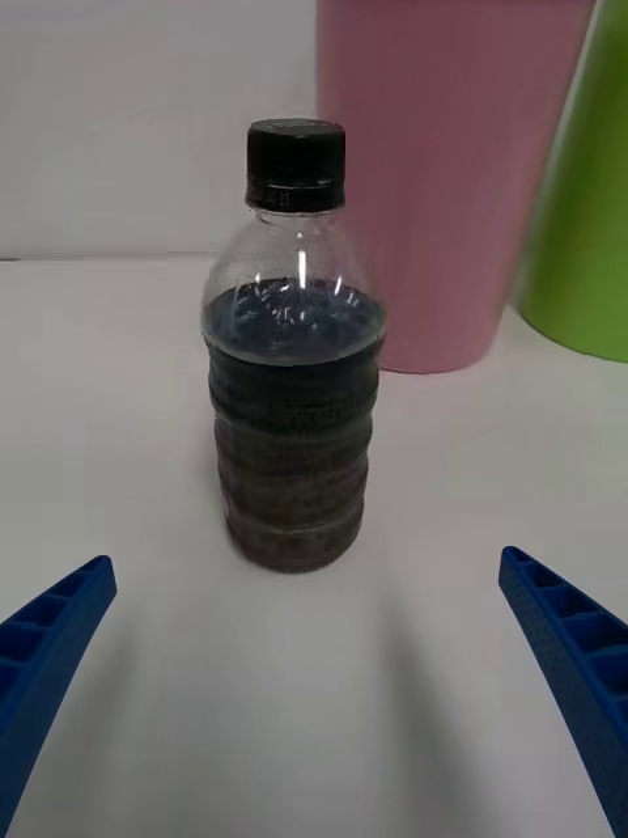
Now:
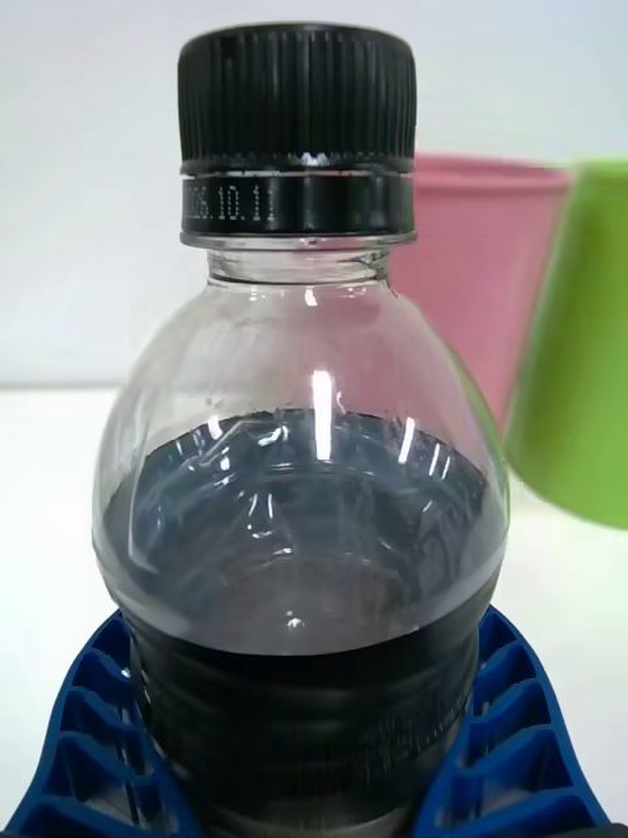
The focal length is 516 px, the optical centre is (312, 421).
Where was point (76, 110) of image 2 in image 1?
out of view
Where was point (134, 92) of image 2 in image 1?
out of view
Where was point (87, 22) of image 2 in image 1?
out of view
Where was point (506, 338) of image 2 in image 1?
[530, 154]
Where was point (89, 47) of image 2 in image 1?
out of view
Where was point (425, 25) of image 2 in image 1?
out of view
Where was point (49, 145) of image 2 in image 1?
out of view
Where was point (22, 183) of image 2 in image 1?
[48, 29]
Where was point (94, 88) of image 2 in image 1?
out of view
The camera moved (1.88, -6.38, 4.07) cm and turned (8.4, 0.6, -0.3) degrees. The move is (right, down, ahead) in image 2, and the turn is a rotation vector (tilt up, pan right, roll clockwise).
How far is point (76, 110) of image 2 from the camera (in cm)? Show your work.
Match in image 1: out of view, so can't triangulate
Depth ≈ 40.4 cm
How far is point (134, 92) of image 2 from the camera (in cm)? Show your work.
Match in image 1: out of view, so can't triangulate
Depth ≈ 39.9 cm
